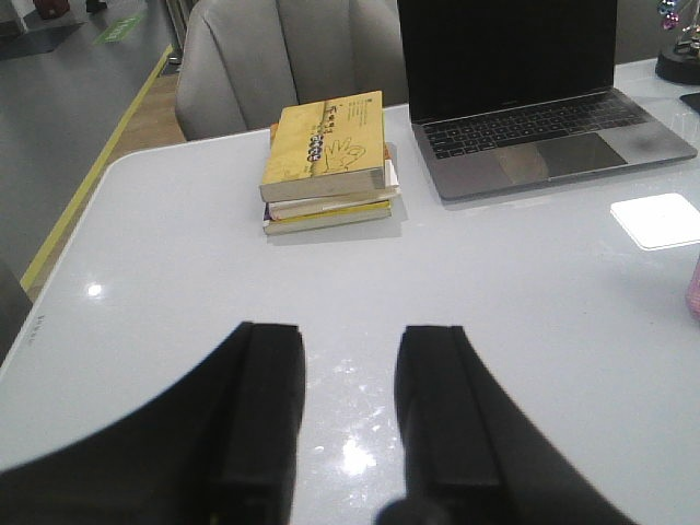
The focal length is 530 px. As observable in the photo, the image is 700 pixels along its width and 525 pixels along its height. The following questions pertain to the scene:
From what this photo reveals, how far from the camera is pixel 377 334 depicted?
493mm

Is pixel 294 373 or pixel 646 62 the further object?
pixel 646 62

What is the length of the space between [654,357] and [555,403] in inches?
3.68

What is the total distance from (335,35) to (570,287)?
2.521 feet

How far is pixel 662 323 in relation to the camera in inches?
18.02

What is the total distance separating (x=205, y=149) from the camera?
0.851m

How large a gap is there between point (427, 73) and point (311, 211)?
29.0 centimetres

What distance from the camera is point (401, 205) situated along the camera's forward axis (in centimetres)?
65.1

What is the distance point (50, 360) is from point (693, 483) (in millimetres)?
550

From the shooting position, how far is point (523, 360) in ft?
1.468

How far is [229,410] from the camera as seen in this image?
0.282 feet

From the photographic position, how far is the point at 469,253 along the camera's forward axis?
56.3cm

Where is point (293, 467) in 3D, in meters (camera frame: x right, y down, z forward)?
(-0.009, 0.036, 0.084)

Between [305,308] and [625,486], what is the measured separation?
0.301m

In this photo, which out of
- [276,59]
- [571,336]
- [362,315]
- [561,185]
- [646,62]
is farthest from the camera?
[276,59]

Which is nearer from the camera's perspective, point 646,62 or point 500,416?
point 500,416

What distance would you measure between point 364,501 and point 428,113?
56.4 centimetres

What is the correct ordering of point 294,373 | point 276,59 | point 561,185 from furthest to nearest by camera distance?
point 276,59 → point 561,185 → point 294,373

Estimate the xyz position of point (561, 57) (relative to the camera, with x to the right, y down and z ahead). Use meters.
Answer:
(0.300, -0.257, 0.770)

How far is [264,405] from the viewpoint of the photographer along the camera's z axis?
8.8cm

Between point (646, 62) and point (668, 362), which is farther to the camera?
point (646, 62)

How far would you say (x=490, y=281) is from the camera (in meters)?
0.525

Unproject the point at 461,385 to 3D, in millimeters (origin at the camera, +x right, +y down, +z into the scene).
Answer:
(19, 25, 92)
